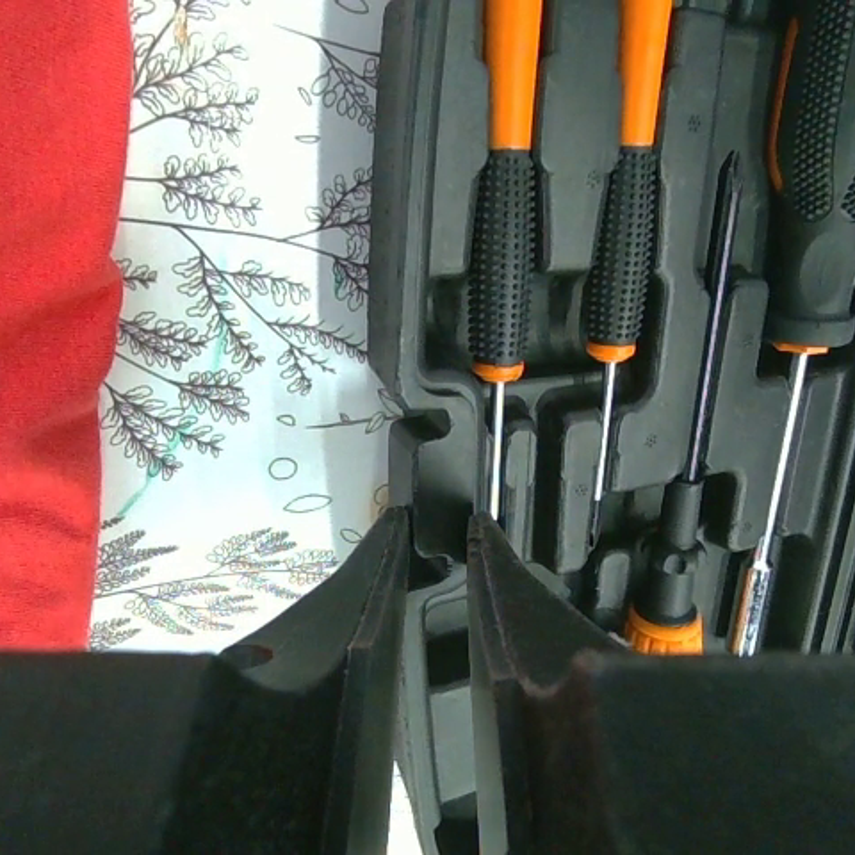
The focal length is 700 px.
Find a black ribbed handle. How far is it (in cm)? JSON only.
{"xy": [501, 244], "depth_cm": 13.5}
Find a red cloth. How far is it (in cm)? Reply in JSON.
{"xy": [2, 97], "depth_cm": 9.9}
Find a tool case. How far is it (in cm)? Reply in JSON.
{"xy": [841, 601], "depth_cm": 21.6}
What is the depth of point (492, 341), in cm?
14.1
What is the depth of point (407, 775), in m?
0.169
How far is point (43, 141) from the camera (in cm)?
10.5
